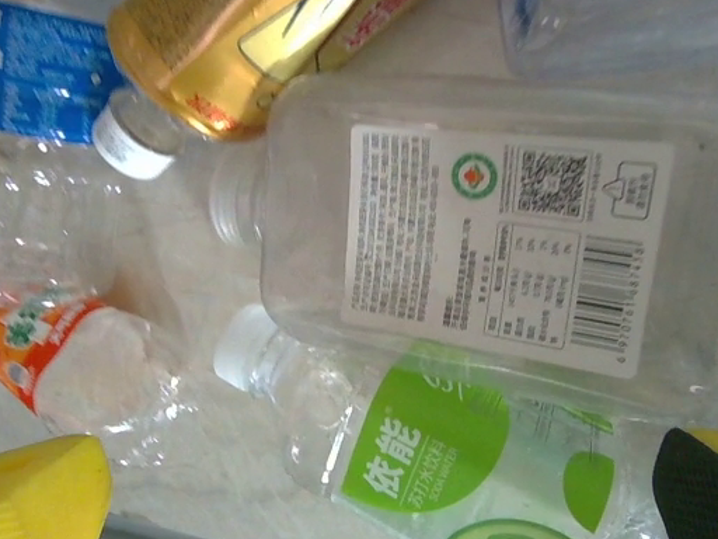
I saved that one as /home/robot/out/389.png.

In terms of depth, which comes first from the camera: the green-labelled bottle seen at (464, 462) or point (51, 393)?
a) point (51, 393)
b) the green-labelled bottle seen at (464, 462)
b
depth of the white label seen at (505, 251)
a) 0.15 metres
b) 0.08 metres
a
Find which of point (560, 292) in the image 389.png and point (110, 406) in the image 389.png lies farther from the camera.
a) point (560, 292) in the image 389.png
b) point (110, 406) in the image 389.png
b
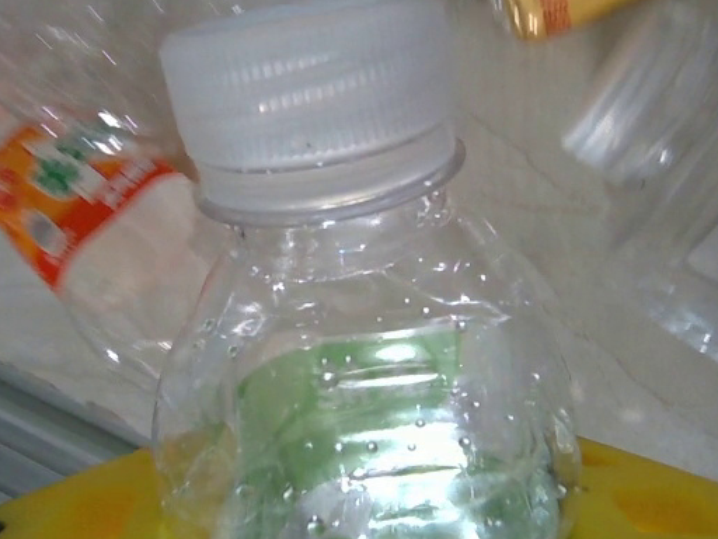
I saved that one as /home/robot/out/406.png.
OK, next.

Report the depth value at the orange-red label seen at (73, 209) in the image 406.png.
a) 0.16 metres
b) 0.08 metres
a
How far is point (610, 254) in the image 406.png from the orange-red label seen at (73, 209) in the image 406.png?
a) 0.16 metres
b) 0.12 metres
a
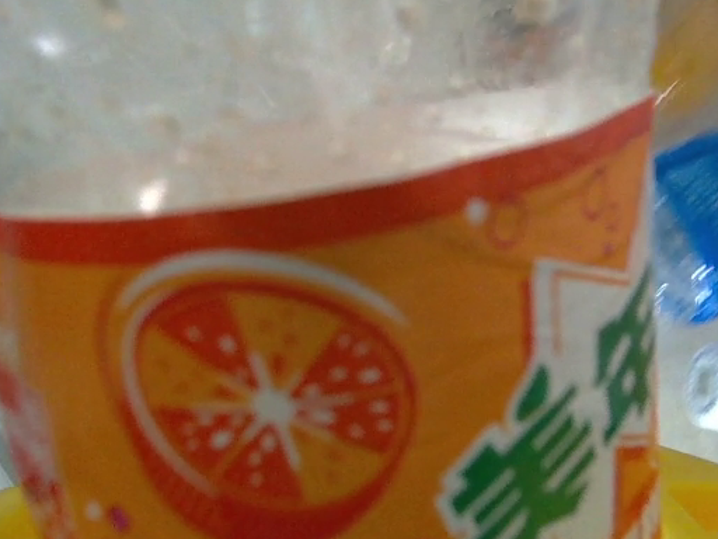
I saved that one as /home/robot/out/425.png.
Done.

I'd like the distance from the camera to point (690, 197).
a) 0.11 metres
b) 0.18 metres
b
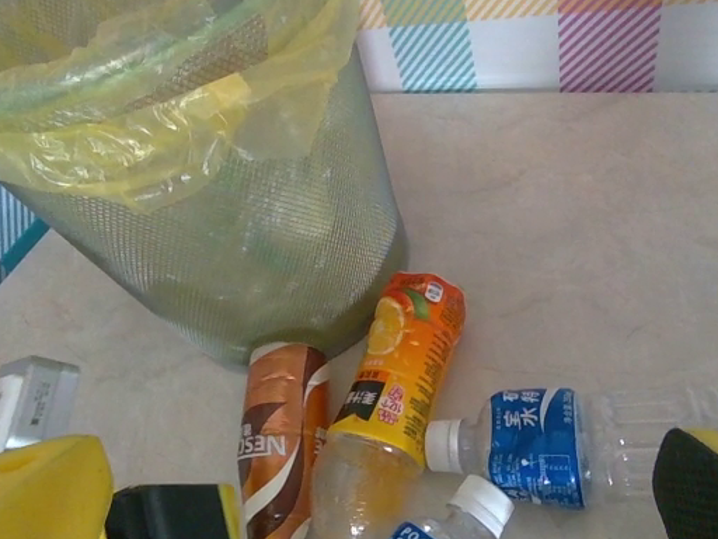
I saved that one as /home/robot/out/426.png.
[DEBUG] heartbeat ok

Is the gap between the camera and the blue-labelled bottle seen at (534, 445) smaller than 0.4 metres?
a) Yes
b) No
a
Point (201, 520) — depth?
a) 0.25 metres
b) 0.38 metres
a
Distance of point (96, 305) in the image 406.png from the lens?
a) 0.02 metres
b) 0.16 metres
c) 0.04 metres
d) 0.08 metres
b
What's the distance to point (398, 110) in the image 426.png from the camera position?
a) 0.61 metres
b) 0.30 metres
a
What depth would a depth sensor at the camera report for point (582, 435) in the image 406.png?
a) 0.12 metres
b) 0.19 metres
b
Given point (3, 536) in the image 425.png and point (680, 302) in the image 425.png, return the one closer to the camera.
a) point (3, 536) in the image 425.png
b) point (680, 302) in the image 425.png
a
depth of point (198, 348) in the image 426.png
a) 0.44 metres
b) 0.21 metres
a
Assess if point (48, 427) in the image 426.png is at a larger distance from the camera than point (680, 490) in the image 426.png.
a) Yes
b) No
a
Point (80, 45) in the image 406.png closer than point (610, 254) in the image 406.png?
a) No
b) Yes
a
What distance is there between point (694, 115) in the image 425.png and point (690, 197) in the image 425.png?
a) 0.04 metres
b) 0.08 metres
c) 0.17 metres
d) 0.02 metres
b
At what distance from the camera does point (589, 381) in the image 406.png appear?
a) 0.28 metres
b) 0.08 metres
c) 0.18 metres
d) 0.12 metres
c
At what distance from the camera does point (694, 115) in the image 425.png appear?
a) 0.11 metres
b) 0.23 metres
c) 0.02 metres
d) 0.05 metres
b
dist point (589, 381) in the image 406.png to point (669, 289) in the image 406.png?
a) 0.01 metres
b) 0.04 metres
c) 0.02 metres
b
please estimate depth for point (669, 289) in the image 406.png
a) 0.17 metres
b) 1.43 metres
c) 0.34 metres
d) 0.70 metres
a
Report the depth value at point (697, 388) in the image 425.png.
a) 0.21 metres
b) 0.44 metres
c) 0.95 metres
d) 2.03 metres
a
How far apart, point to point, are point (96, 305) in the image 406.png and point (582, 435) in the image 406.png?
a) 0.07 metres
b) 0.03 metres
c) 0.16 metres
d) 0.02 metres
c
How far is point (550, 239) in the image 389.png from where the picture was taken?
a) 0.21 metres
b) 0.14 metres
b
